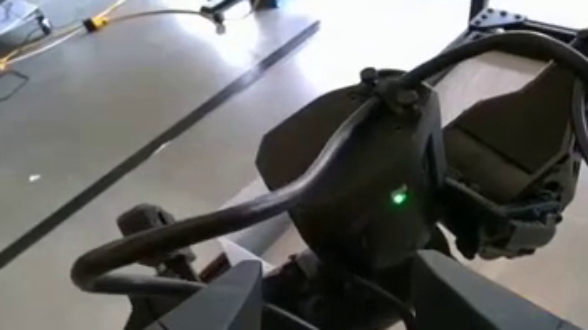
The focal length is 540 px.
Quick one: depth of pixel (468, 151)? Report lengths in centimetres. I'd estimate 29.3 cm.
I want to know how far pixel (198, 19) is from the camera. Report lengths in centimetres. About 290.7 cm.
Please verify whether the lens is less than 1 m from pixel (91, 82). No.
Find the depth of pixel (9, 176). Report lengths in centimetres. About 201.0 cm from the camera.
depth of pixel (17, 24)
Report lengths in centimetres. 279.3 cm.
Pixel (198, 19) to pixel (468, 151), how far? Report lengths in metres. Estimated: 2.792 m.
